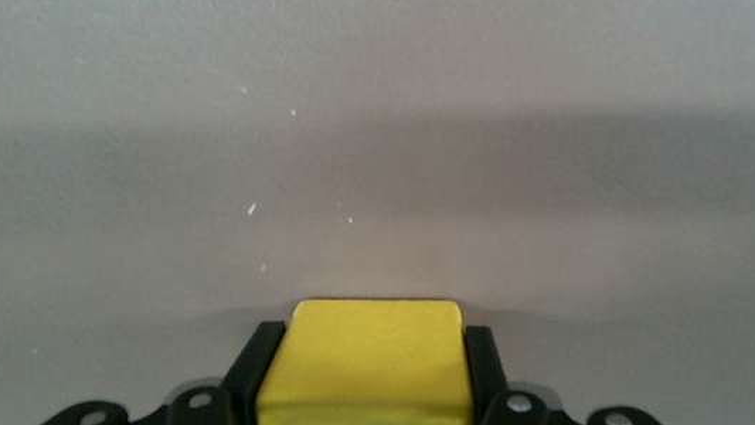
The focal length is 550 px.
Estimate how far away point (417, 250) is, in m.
0.163
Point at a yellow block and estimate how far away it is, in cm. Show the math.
Pixel: (364, 405)
Endpoints: (258, 396), (470, 396)
Span in pixels = 470 - 258 = 212 px
Actual span ≈ 4.8 cm
Depth = focal length · actual span / span in pixels = 550 · 4.8 / 212 = 12.5 cm
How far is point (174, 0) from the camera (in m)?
0.150
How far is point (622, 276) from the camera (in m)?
0.165
